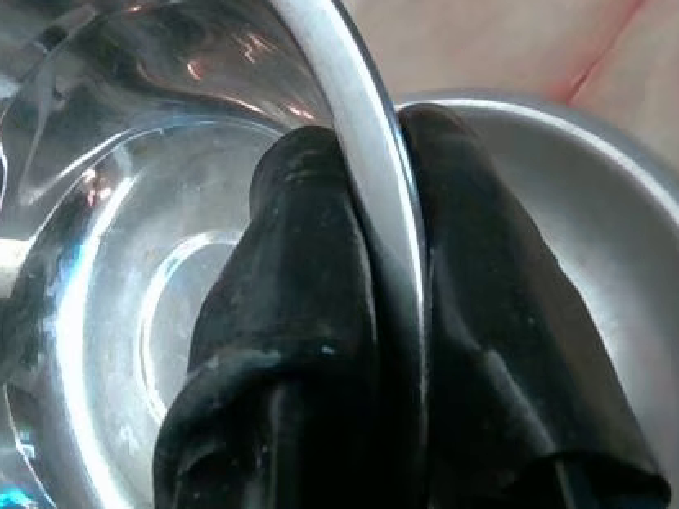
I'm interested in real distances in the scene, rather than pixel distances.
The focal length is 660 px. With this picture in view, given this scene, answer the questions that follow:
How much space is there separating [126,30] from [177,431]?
8.5cm

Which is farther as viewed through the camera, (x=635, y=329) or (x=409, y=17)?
(x=409, y=17)

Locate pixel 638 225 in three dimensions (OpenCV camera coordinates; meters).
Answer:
(0.071, -0.007, 0.154)

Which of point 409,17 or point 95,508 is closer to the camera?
point 95,508

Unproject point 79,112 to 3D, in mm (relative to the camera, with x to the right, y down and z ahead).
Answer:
(-54, -30, 137)

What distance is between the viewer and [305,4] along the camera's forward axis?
7.3cm

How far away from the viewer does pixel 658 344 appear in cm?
14.2

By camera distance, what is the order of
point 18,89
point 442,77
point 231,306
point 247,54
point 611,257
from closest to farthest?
point 231,306 < point 247,54 < point 18,89 < point 611,257 < point 442,77

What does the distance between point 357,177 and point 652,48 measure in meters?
0.165

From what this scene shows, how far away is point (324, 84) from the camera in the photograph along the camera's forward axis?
7.2 cm

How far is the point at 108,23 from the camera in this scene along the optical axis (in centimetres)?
12.1

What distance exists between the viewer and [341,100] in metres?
0.070

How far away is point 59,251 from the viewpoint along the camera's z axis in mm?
150

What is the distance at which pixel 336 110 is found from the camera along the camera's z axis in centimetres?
7.0

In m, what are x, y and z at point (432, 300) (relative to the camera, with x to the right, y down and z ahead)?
(0.009, 0.004, 0.061)

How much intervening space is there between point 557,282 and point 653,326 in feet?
0.321

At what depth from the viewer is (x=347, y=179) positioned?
0.070 meters

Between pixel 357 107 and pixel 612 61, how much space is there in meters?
0.161

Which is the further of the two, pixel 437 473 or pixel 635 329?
pixel 635 329

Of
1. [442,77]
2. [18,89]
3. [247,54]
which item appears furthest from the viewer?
[442,77]

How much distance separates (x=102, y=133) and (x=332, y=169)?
8.6 cm

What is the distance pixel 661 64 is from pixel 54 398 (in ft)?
0.605

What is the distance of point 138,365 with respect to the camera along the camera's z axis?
0.476 feet
